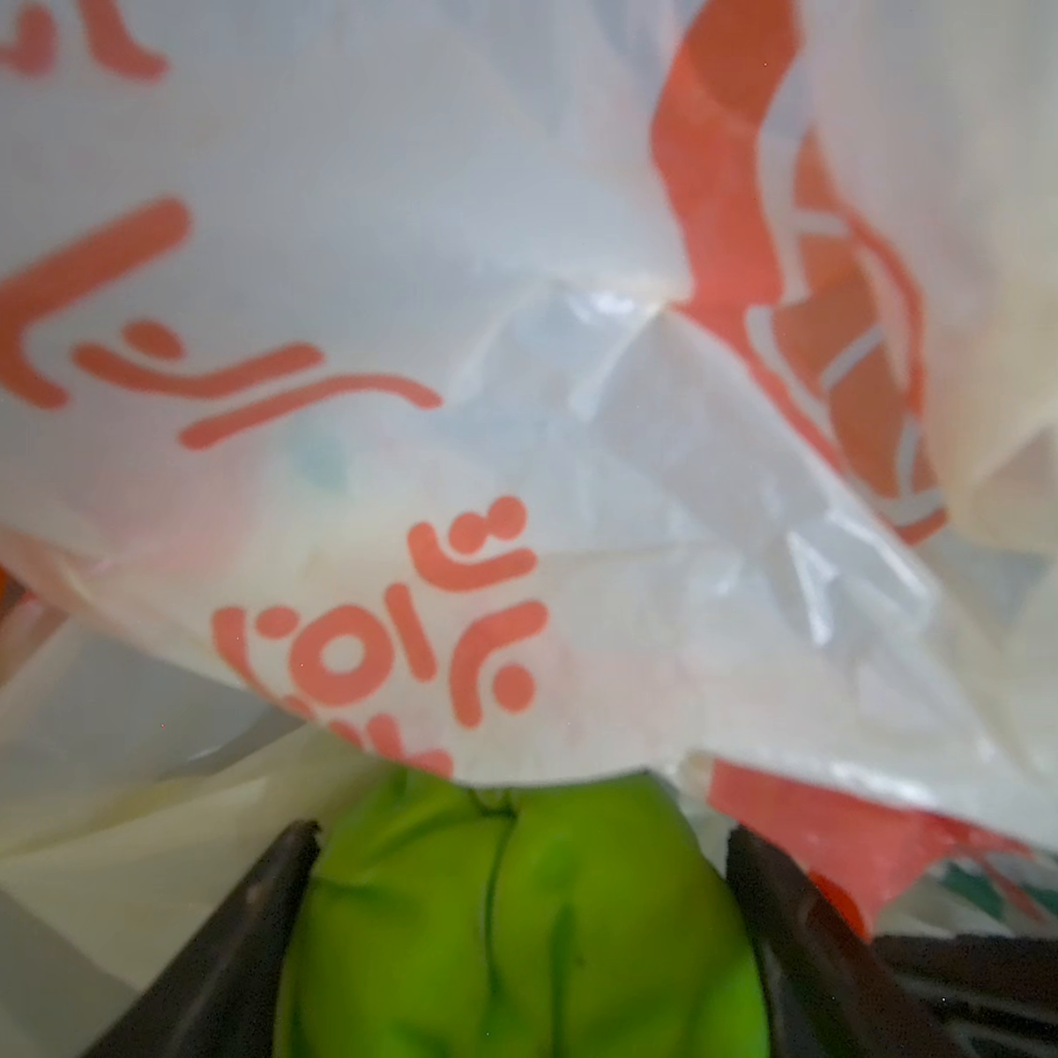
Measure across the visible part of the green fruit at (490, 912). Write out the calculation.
True span ≈ 6.0 cm
Edge pixels: (298, 912), (740, 912)
Apparent span = 740 - 298 = 442 px
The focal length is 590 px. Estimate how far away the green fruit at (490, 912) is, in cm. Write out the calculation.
Depth = focal length × true span / apparent span = 590 × 6.0 / 442 = 8.0 cm
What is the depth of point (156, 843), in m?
0.107
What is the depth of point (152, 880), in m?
0.106
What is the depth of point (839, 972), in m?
0.069
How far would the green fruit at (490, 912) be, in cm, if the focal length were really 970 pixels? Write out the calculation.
Depth = focal length × true span / apparent span = 970 × 6.0 / 442 = 13.2 cm
